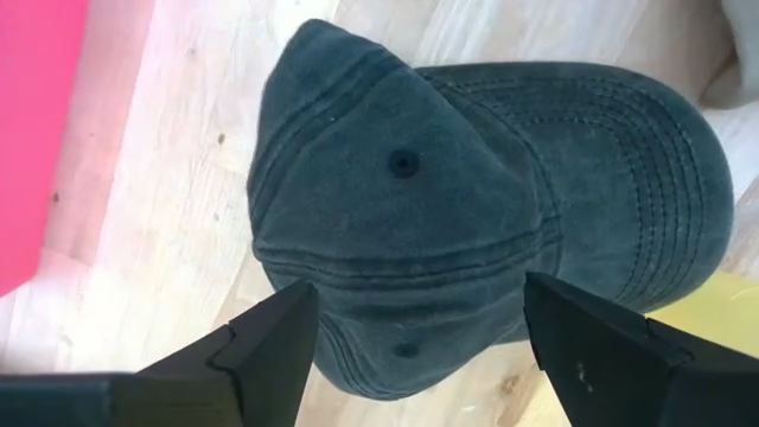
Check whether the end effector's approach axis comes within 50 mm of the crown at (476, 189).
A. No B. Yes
B
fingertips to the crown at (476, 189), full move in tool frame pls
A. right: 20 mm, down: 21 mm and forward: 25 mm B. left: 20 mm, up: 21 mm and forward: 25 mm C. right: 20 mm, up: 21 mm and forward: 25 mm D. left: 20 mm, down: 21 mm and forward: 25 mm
C
